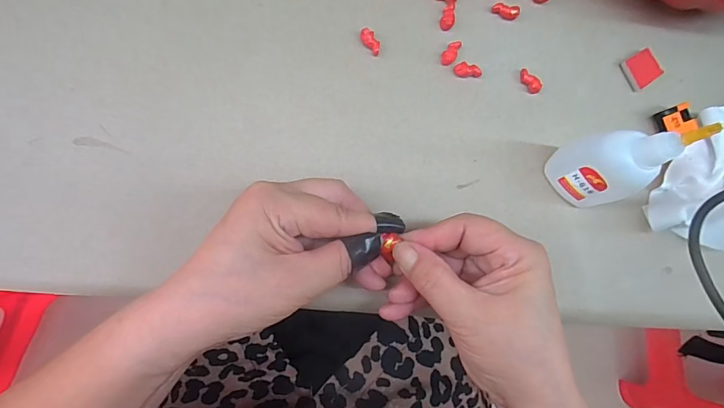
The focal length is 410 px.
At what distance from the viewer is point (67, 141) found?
0.240 m

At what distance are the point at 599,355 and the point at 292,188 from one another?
129.0cm

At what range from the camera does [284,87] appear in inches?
10.35

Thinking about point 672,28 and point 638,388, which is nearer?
point 672,28

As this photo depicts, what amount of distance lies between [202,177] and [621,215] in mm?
283

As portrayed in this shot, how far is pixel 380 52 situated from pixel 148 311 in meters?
0.205

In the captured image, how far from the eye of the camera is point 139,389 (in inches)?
8.06

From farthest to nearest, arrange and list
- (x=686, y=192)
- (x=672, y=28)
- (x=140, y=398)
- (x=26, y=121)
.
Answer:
1. (x=672, y=28)
2. (x=686, y=192)
3. (x=26, y=121)
4. (x=140, y=398)

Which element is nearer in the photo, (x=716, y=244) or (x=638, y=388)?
(x=716, y=244)

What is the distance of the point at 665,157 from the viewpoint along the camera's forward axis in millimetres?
212

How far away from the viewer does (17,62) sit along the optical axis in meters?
0.241

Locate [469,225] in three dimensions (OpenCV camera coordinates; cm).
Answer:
(5.8, 1.2, 22.3)

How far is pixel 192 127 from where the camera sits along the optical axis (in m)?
0.252

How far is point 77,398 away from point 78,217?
9.9 cm

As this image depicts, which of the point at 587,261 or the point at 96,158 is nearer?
the point at 96,158

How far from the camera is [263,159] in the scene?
0.847 feet

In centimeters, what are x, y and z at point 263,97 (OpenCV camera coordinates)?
(-6.2, -6.7, 26.1)

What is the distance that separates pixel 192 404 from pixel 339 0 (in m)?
0.322

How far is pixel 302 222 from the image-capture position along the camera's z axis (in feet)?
0.660

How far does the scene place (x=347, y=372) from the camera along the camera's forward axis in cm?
33.1

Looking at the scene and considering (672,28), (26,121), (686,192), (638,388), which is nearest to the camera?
(26,121)

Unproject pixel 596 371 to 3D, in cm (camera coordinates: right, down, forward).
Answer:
(67.8, 48.6, 119.6)

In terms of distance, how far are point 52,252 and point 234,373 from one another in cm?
17.3
